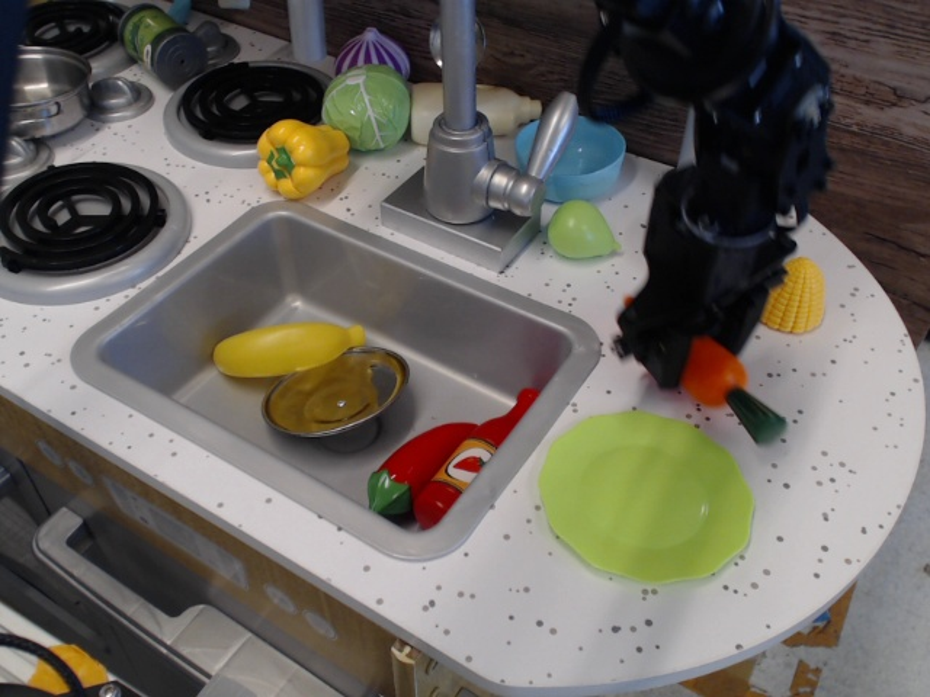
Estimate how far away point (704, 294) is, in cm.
40.9
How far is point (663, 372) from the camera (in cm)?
44.1
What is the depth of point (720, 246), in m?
0.378
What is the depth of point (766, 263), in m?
0.425
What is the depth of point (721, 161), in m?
0.358
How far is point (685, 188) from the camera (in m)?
0.396
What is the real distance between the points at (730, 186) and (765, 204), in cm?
1.8
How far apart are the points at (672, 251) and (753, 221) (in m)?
0.051
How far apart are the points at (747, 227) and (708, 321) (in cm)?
11.4
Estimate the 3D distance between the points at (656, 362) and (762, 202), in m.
0.118
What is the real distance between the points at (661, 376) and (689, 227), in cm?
9.1
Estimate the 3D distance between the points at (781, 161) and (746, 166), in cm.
1.9
